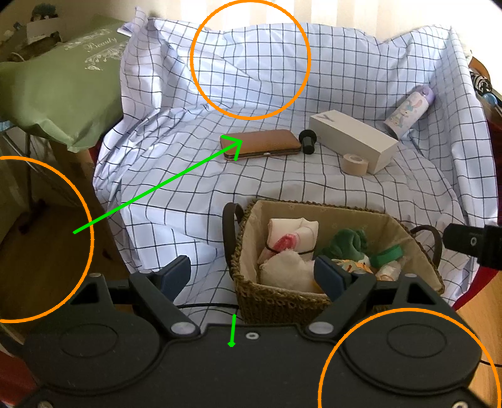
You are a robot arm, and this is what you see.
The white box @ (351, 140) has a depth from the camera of 40.7cm.
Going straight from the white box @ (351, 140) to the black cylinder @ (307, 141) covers 8.7cm.
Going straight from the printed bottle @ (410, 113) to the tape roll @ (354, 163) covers 29.9cm.
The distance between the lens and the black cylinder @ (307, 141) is 44.0cm.
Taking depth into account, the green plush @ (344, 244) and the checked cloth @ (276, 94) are 47.5cm apart.
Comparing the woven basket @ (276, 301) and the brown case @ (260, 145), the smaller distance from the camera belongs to the woven basket.
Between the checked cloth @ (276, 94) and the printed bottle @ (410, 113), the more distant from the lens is the checked cloth.
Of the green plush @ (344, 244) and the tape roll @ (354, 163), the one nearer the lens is the green plush.
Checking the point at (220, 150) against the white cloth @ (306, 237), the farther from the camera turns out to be the point at (220, 150).
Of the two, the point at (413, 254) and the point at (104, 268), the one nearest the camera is the point at (413, 254).
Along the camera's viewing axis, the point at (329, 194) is 35.2cm out.
